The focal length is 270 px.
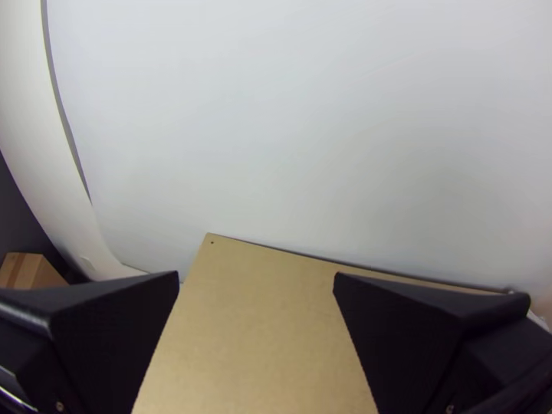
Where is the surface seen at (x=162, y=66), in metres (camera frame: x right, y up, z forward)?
(-0.189, 0.242, 0.375)

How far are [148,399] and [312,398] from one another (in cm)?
30.9

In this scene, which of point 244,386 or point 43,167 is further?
point 43,167

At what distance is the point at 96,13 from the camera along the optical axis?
30.0cm

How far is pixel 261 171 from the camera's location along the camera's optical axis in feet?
1.659

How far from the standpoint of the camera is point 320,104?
1.297 ft

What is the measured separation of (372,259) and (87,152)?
2.548 ft

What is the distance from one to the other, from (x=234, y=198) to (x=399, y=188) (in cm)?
34.3

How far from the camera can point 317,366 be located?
45.3 centimetres

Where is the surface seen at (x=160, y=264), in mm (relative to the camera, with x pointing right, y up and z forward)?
(-390, -195, 829)

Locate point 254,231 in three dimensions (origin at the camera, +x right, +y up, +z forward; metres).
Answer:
(-0.050, -0.057, 0.629)

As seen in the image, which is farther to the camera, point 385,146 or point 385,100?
point 385,146

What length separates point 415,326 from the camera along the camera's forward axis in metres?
0.056

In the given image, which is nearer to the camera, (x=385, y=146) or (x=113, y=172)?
(x=385, y=146)

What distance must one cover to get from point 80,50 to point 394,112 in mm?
600

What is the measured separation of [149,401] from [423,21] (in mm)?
772

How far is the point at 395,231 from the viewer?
0.561 metres

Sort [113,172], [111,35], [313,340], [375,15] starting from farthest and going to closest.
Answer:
[113,172], [313,340], [111,35], [375,15]

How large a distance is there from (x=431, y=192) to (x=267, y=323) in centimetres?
42.8

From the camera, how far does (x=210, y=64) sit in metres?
0.369

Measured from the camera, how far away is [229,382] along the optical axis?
0.410 m

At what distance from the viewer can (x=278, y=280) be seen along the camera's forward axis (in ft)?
1.929

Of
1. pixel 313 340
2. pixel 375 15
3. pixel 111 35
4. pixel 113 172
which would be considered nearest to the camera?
pixel 375 15
